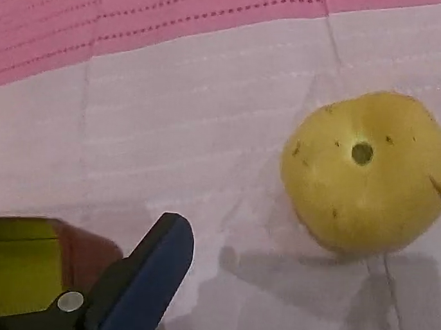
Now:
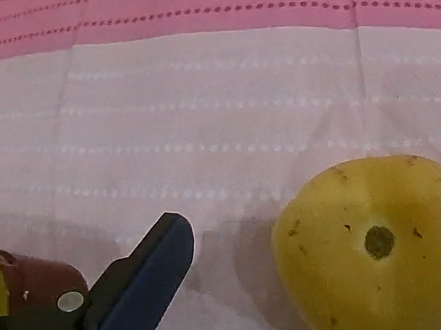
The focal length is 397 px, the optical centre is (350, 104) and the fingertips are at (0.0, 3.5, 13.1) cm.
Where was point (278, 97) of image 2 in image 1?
[272, 74]
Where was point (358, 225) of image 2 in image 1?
[345, 142]
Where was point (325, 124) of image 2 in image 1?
[312, 88]
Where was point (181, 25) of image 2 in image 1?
[184, 30]
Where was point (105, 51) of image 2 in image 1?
[120, 59]
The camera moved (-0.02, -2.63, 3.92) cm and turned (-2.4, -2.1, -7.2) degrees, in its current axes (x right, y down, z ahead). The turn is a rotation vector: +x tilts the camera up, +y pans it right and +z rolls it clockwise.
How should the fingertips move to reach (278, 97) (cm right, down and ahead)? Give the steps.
Match in image 1: (272, 74)
Lens distortion: small
Corrected for the turn = (272, 74) rotated by (2.4, 2.1, 7.2) degrees = (292, 49)
Shift in y = 49 - 97 = -48 px
Pixels from centre = 49 - 104 = -55 px
Depth = (focal length · move down - pixels from centre · move ahead) / shift = (397 · (-2.63) - (-55) · 3.92) / (-48) = (-1044.11 - (-215.6)) / (-48) = -828.51 / (-48) = 17.3 cm
Right of the camera = (x - centre x) · depth / focal length = (278 - 350) · 17.3 / 397 = -3.1 cm
Down from the camera = (y - centre y) · depth / focal length = (97 - 104) · 17.3 / 397 = -0.3 cm
Offset = (right, down, depth) - fingertips = (-3.1, -0.3, 17.3) - (0.0, 3.5, 13.1) = (-3.1, -3.8, 4.2) cm
Would the fingertips close on that exact spot? no
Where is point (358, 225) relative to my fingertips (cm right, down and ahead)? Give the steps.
Match in image 1: (345, 142)
Lens distortion: small
Corrected for the turn = (345, 142) rotated by (2.4, 2.1, 7.2) degrees = (356, 125)
Shift in y = 125 - 225 = -100 px
Pixels from centre = 125 - 104 = 21 px
Depth = (focal length · move down - pixels from centre · move ahead) / shift = (397 · (-2.63) - 21 · 3.92) / (-100) = (-1044.11 - 82.32) / (-100) = -1126.43 / (-100) = 11.3 cm
Right of the camera = (x - centre x) · depth / focal length = (358 - 350) · 11.3 / 397 = 0.2 cm
Down from the camera = (y - centre y) · depth / focal length = (225 - 104) · 11.3 / 397 = 3.4 cm
Offset = (right, down, depth) - fingertips = (0.2, 3.4, 11.3) - (0.0, 3.5, 13.1) = (0.2, -0.1, -1.8) cm
Would the fingertips close on that exact spot? yes
